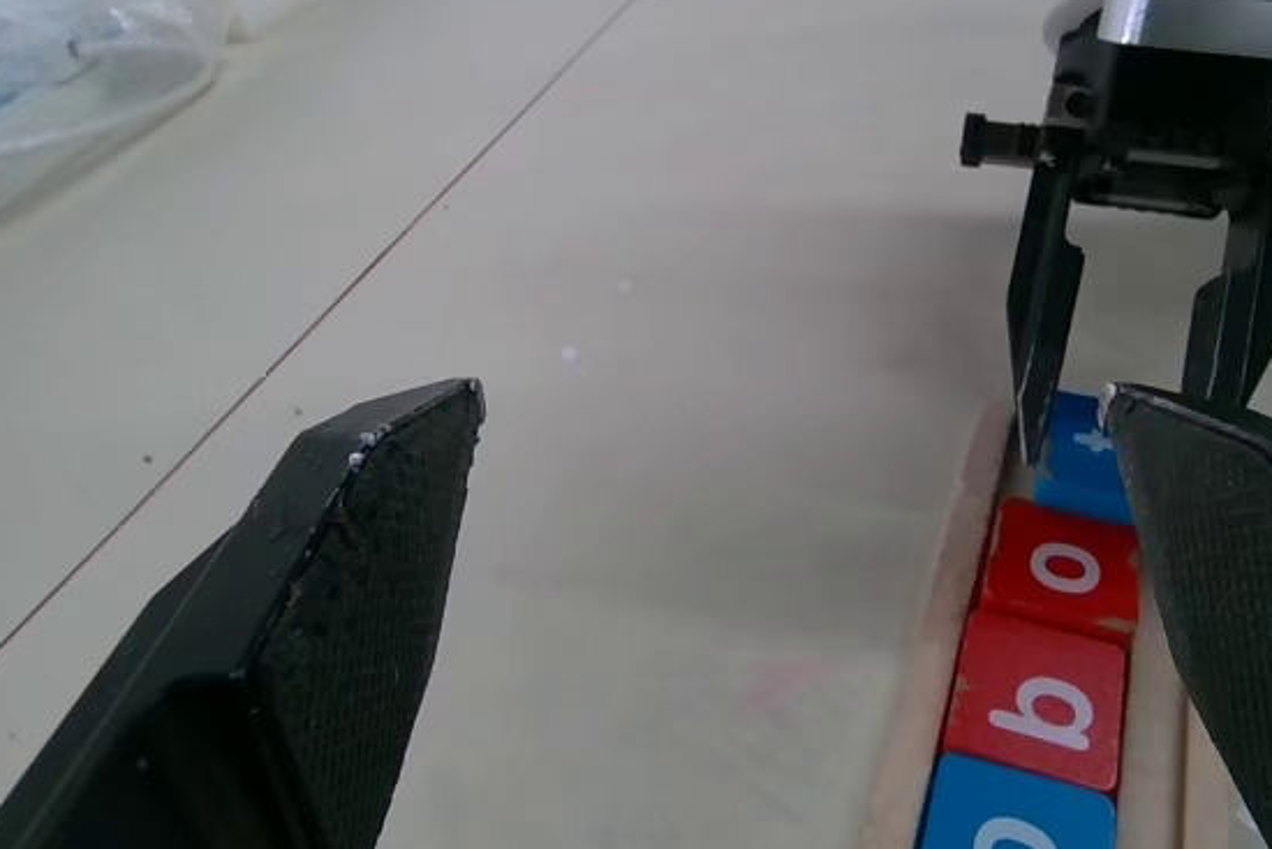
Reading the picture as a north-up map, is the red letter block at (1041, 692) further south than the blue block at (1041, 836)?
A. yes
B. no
B.
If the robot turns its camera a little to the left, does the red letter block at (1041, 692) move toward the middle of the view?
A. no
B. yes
A.
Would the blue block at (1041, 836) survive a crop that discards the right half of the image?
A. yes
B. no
B.
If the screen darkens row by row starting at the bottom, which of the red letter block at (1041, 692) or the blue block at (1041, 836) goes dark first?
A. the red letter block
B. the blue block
B.
